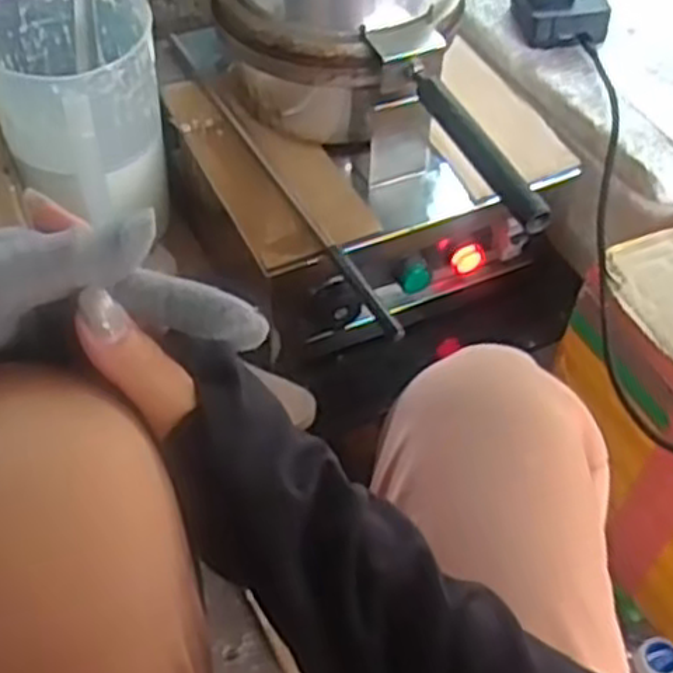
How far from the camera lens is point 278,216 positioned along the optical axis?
68.7 cm

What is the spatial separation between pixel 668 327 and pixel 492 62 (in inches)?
12.83

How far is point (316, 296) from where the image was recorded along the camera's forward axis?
2.324 ft

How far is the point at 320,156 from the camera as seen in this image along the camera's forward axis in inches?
28.92

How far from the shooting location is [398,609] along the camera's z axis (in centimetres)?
32.3

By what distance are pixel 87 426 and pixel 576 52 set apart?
2.114 feet

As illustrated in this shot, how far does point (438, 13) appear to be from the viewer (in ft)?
2.22

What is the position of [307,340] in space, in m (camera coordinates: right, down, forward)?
(-0.023, 0.003, 0.727)

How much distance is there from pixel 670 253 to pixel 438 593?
0.43 meters

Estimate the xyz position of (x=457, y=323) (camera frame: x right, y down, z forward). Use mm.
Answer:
(112, -12, 852)

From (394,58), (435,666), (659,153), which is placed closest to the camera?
(435,666)

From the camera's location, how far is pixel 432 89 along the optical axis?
2.109 feet

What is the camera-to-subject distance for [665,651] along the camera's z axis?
65.8cm

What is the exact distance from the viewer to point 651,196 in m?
0.71

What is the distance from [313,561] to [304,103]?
486mm

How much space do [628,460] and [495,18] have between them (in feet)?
1.40

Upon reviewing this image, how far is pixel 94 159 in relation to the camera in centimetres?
67.1

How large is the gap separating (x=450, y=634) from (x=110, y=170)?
49.8 cm

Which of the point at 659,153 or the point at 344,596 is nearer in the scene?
the point at 344,596

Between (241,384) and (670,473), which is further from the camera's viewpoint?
(670,473)

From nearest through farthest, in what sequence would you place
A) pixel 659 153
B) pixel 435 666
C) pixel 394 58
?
1. pixel 435 666
2. pixel 394 58
3. pixel 659 153

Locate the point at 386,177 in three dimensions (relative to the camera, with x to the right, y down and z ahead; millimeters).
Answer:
(38, -121, 704)

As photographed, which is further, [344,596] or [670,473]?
[670,473]
